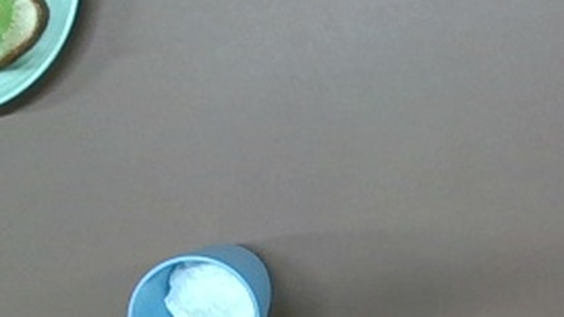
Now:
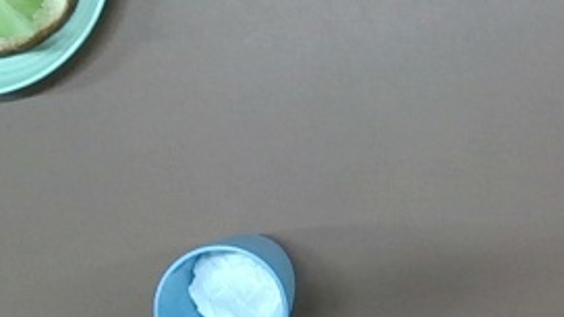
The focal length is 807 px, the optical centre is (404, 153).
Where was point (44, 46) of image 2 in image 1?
[16, 65]
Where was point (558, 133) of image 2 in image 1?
[528, 133]
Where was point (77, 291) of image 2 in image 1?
[57, 306]
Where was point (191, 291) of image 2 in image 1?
[167, 302]
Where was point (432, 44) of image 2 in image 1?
[399, 50]
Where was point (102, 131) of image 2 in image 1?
[76, 147]
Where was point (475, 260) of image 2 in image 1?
[450, 262]
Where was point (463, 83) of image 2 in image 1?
[431, 87]
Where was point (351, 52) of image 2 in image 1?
[319, 61]
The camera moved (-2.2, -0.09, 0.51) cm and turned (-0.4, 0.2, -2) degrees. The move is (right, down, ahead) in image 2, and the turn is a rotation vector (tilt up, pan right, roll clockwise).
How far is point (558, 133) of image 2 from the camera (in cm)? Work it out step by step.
In image 1: (528, 133)
Lens distortion: small
Corrected for the turn = (528, 133) rotated by (0.4, -0.2, 2) degrees = (526, 132)
Disparity in x = 526 - 558 = -32 px
Pixels from centre = 526 - 404 = 122 px
Depth = (focal length * move right - pixels from centre * move ahead) / disparity = (807 * (-2.2) - 122 * 0.51) / (-32) = (-1775.4 - 62.22) / (-32) = -1837.62 / (-32) = 57.4 cm
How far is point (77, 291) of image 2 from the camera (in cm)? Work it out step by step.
In image 1: (57, 306)
Lens distortion: small
Corrected for the turn = (57, 306) rotated by (0.4, -0.2, 2) degrees = (49, 288)
Disparity in x = 49 - 77 = -28 px
Pixels from centre = 49 - 404 = -355 px
Depth = (focal length * move right - pixels from centre * move ahead) / disparity = (807 * (-2.2) - (-355) * 0.51) / (-28) = (-1775.4 - (-181.05)) / (-28) = -1594.35 / (-28) = 56.9 cm
